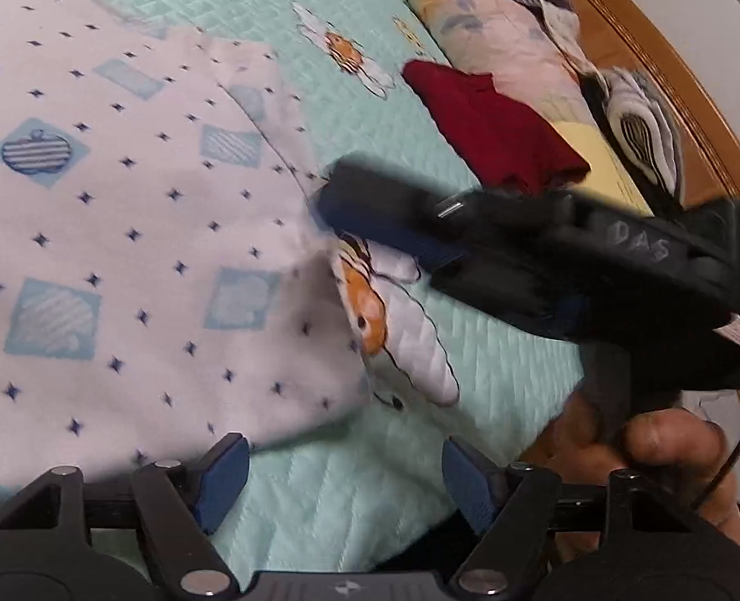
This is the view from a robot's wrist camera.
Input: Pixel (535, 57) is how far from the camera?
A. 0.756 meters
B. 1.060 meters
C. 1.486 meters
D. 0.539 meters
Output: A. 0.756 meters
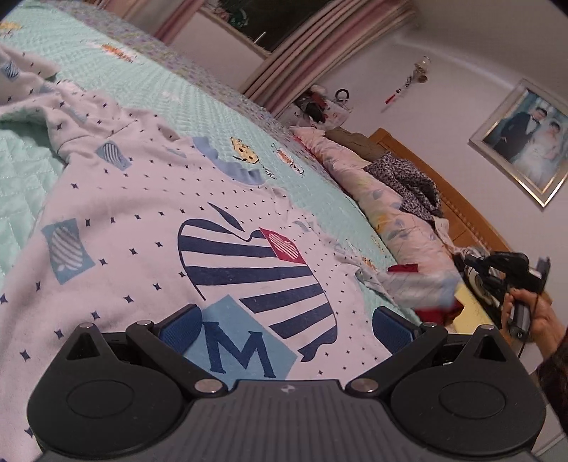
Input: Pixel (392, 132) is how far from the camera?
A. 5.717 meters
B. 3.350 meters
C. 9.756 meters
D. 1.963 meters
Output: D. 1.963 meters
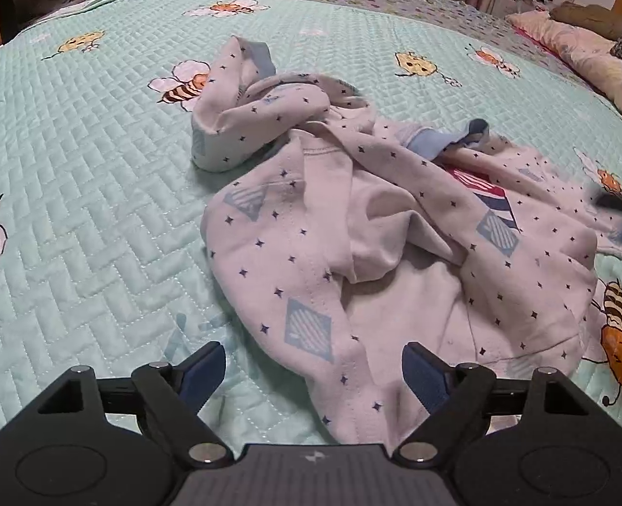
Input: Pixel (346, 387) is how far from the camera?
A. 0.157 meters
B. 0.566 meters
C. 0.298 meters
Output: A. 0.157 meters
